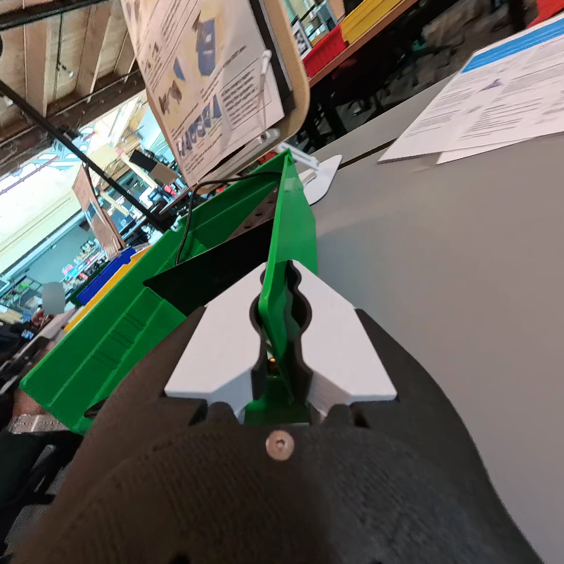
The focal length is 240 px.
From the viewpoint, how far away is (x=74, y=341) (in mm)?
206

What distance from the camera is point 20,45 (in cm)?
352.3

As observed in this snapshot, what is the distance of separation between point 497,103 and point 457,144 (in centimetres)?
7.5

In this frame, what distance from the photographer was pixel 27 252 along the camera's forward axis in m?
4.99

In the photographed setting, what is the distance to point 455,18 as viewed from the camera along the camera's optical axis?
308.5 cm

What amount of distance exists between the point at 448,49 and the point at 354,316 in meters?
3.91

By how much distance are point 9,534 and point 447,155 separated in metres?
1.97

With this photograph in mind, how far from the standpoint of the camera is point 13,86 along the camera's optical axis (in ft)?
13.21

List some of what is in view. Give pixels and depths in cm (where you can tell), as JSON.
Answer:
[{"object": "grey hub", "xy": [259, 213], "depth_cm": 27.8}, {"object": "green bin", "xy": [293, 219]}, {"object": "black cable", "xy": [187, 226]}]

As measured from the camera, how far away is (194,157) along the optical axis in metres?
0.46

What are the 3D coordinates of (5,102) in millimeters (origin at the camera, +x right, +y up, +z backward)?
(-4863, 3145, -4156)

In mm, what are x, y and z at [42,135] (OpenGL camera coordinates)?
(-5034, 3081, -4979)

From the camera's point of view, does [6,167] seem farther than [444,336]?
Yes

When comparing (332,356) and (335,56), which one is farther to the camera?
(335,56)

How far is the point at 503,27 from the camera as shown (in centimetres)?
208.1

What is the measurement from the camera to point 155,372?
6.9cm

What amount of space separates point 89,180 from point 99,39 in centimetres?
549.3

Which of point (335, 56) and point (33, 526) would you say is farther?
point (335, 56)
